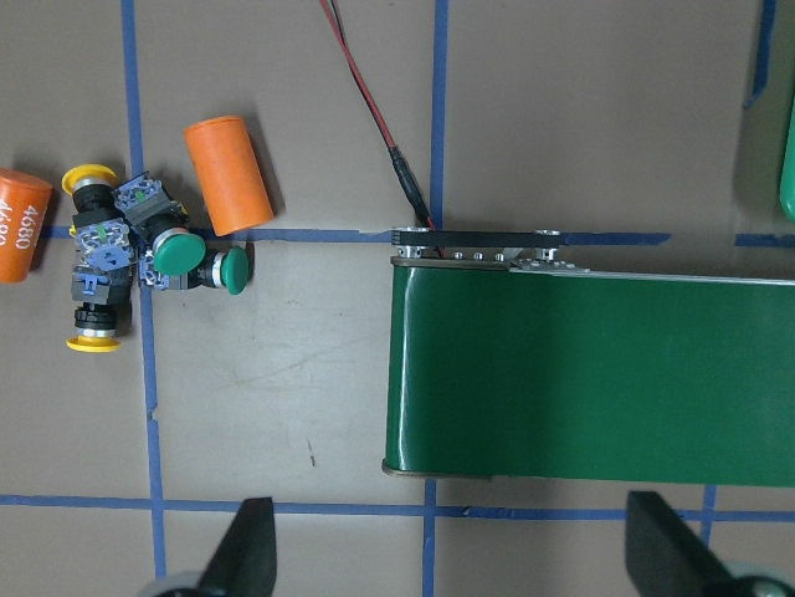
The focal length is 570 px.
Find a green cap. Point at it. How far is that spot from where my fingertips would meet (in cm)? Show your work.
Where the fingertips would meet: pixel (445, 507), depth ≈ 16.0 cm
Green cap: pixel (236, 261), depth ≈ 45.6 cm
Ahead = object depth − fingertip depth = 45.6 − 16.0 = 29.6 cm
Right of the fingertips ≈ -14.4 cm
Down from the fingertips ≈ -8.7 cm
Distance = √(ahead² + right² + down²) = √(29.6² + (-14.4)² + (-8.7)²) = 34.0 cm
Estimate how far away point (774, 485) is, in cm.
41.7
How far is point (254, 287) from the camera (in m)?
0.478
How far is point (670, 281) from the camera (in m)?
0.392
